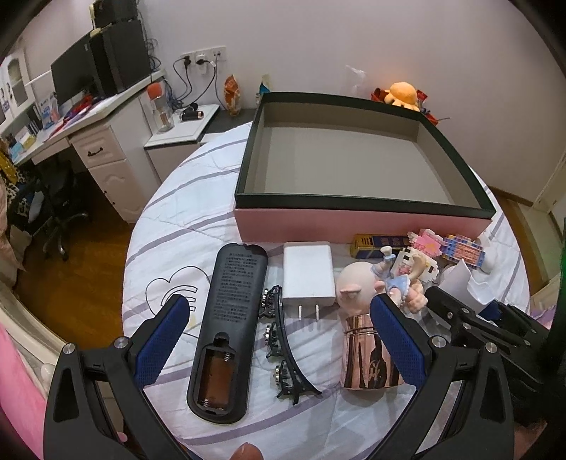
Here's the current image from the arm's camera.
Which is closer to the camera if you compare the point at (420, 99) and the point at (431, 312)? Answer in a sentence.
Looking at the point at (420, 99) and the point at (431, 312), the camera sits closer to the point at (431, 312).
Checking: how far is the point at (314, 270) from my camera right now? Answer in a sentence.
The point at (314, 270) lies at roughly 16.4 cm from the camera.
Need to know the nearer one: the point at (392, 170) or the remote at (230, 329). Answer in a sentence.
For the point at (392, 170) versus the remote at (230, 329), closer to the camera is the remote at (230, 329).
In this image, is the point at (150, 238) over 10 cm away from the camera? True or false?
true
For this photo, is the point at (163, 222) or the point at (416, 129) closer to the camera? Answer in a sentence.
Of the point at (163, 222) and the point at (416, 129), the lower depth value goes to the point at (163, 222).
